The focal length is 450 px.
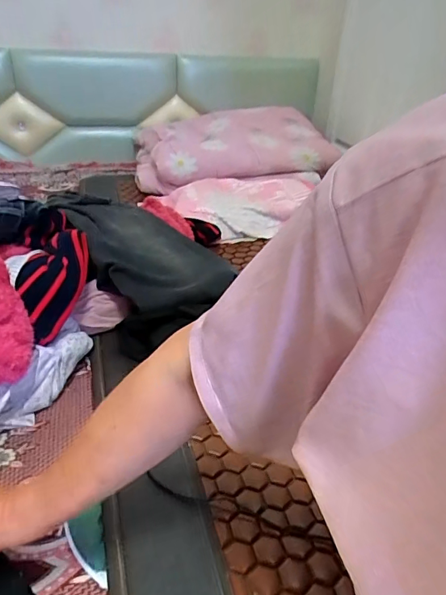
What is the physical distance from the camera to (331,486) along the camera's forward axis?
225 millimetres

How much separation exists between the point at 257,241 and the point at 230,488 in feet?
2.47

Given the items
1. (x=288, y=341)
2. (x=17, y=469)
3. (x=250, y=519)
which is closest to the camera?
(x=288, y=341)

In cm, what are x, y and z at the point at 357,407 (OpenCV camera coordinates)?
(6.2, 5.1, 20.9)

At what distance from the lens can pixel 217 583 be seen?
1.468ft

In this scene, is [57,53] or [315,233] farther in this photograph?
[57,53]

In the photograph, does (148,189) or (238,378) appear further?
(148,189)

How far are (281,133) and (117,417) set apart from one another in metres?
1.34

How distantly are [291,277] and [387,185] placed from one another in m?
0.07

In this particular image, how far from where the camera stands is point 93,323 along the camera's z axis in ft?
2.63

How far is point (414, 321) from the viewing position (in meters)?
0.18

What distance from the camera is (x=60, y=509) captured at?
39.2 centimetres

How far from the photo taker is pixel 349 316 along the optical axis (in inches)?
8.82

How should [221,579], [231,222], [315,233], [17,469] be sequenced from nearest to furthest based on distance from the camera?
[315,233] < [221,579] < [17,469] < [231,222]

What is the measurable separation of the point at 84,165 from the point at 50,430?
128.4 centimetres

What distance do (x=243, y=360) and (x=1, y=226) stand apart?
0.67m

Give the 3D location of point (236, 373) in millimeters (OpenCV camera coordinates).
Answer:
(9, 52, 305)

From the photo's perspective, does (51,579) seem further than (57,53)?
No

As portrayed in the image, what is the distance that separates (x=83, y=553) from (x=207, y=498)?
5.64 inches

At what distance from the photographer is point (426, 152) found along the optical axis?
182mm

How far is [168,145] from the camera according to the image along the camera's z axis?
1.47 metres

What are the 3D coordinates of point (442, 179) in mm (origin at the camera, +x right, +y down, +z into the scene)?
(85, -46, 174)

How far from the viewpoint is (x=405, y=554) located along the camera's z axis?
0.591 feet
